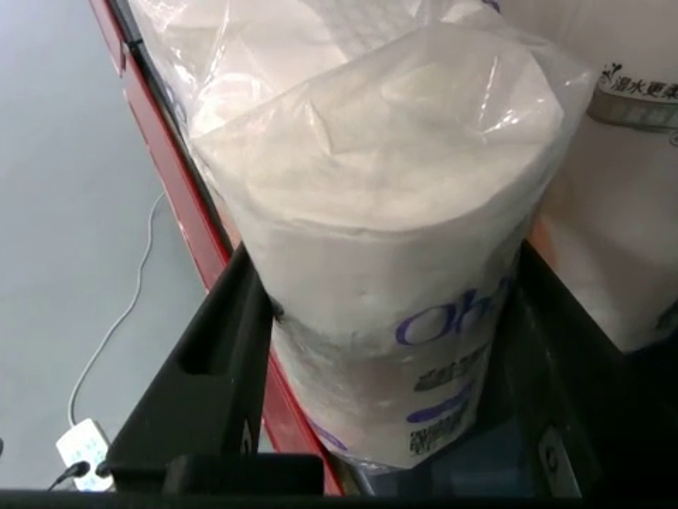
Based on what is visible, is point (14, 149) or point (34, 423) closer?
point (34, 423)

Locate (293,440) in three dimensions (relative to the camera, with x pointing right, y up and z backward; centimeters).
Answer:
(-2.2, -9.0, -22.3)

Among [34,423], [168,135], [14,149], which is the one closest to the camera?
[168,135]

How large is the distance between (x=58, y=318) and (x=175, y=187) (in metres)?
1.191

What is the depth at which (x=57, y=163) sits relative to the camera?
5.159 feet

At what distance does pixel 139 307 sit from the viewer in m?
1.283

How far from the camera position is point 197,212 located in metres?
0.304

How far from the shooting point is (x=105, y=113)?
168.5 centimetres

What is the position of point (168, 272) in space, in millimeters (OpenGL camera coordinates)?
(-489, -50, -1324)

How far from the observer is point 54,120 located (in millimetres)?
1654

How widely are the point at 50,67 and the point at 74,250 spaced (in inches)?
32.89

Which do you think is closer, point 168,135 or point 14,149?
point 168,135

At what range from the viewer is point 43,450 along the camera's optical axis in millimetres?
1102

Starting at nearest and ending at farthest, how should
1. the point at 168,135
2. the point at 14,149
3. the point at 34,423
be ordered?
1. the point at 168,135
2. the point at 34,423
3. the point at 14,149

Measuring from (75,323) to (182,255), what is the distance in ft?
1.127

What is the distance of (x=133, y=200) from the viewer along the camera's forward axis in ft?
4.944

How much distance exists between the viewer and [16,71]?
1735 mm

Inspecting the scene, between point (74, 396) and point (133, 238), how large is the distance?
0.481 meters

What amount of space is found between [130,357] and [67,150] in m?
0.841

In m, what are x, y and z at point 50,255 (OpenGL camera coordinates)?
(-0.884, -0.002, -1.408)

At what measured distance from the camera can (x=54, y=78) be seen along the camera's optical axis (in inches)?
68.23

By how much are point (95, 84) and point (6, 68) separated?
1.128ft

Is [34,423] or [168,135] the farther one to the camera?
[34,423]
